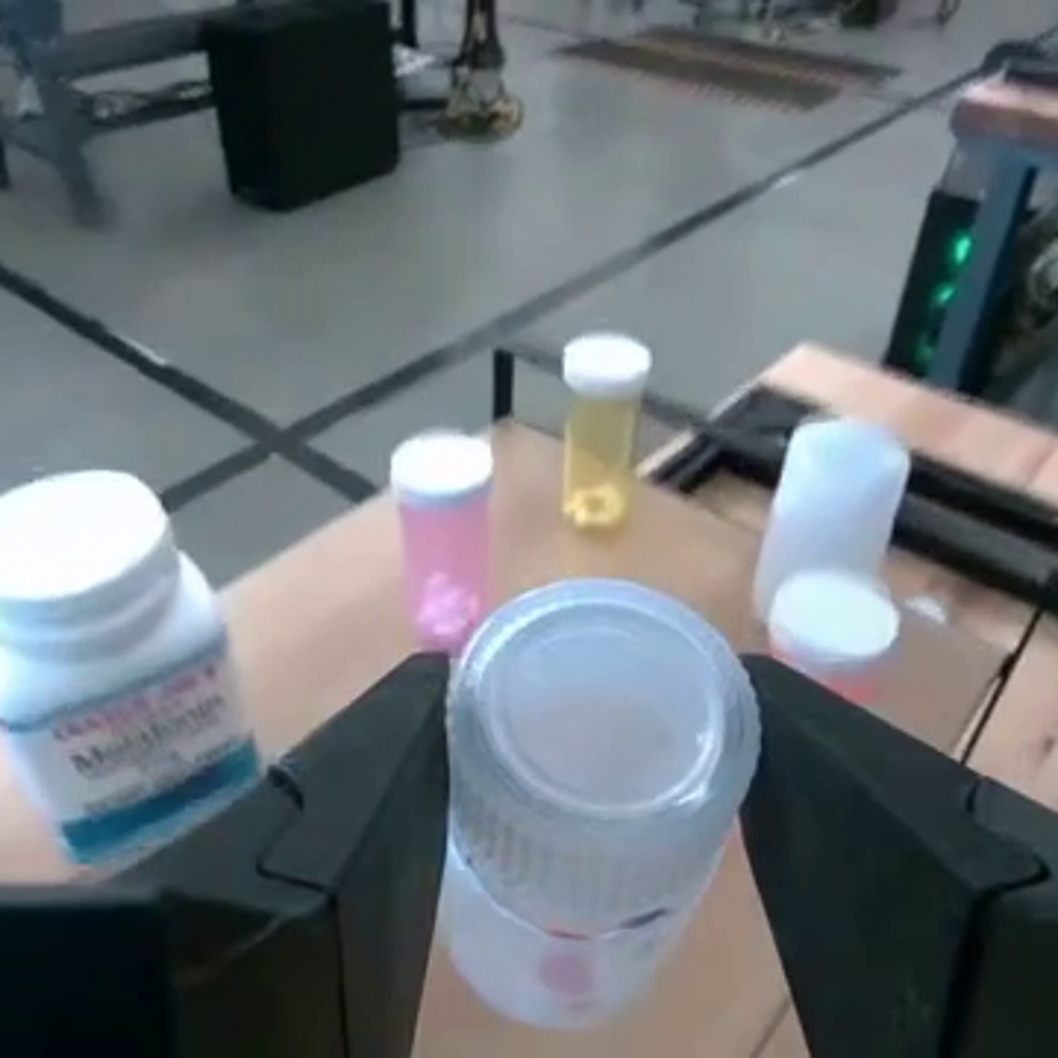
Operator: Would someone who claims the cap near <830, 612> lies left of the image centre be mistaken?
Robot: yes
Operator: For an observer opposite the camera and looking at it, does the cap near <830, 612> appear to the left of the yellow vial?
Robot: yes
